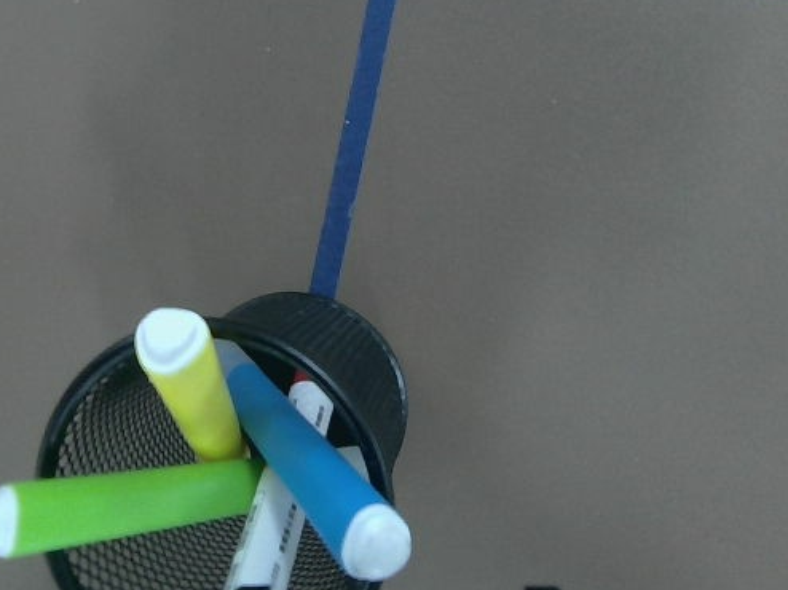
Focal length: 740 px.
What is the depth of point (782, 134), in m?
0.243
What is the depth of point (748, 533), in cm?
24.7
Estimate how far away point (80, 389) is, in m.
0.184
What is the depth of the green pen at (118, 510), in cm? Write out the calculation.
Actual size ≈ 1.4 cm
Opposite edges: (113, 473), (123, 536)
Apparent size = sqrt((123 - 113)^2 + (536 - 473)^2) = 64 px
Depth = focal length * actual size / apparent size = 740 * 1.4 / 64 = 16.2 cm
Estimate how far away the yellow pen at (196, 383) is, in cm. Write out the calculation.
Actual size ≈ 1.5 cm
Opposite edges: (161, 395), (224, 375)
Apparent size = sqrt((224 - 161)^2 + (395 - 375)^2) = 66 px
Depth = focal length * actual size / apparent size = 740 * 1.5 / 66 = 16.8 cm
